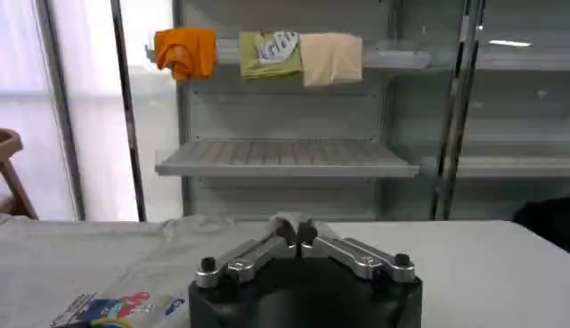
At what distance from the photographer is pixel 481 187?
1.382 metres

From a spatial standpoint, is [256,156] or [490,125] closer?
[256,156]

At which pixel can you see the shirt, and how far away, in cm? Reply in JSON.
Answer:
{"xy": [117, 259], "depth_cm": 36.9}

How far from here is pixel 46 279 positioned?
0.331 metres

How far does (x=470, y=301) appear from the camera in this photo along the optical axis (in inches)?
12.18

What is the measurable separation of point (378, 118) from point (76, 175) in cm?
162.9

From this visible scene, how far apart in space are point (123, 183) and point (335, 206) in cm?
117.0

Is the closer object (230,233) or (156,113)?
(230,233)

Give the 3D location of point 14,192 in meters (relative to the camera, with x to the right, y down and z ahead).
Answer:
(-1.220, 0.100, 1.301)

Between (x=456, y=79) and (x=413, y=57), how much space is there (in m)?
0.170

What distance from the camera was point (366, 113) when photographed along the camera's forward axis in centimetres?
132.8

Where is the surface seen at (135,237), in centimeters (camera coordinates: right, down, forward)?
(-21.9, 9.7, 42.1)

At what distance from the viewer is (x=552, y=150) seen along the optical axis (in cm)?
129.2

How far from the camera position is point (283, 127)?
4.386 feet

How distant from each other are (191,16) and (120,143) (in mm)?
780

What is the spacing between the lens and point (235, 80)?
1.276 metres

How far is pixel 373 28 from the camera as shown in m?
1.266
